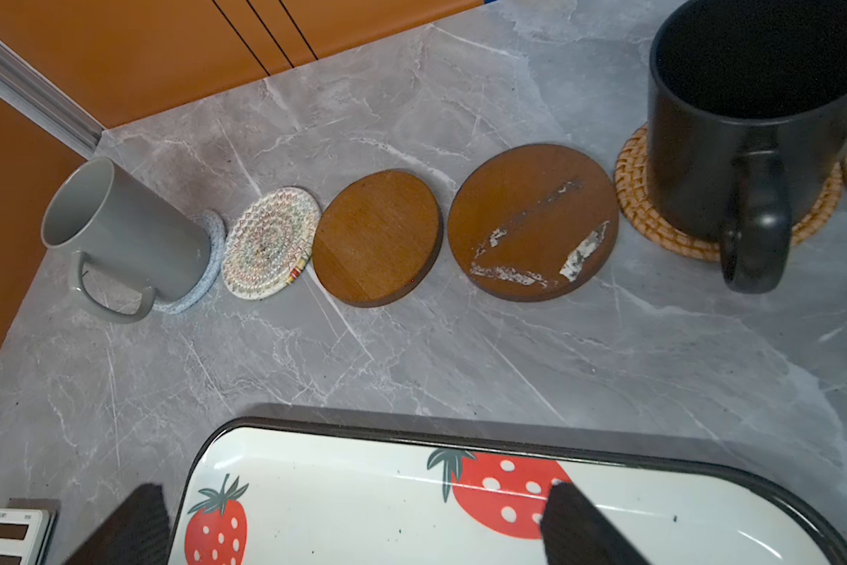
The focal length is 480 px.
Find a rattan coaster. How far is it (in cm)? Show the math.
Pixel: (271, 236)
Opposite edges: (256, 299), (283, 188)
Size in pixels = sqrt((283 - 256)^2 + (299 - 188)^2) = 114 px
Real size: about 10.5 cm
Depth = focal length * real size / size in pixels = 480 * 10.5 / 114 = 44.2 cm
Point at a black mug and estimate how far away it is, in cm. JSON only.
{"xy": [770, 53], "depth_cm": 23.3}
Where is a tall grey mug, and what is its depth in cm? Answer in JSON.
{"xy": [120, 230], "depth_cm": 37.6}
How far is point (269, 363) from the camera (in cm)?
37.3
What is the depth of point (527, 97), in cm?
37.9
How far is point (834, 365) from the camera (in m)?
0.222
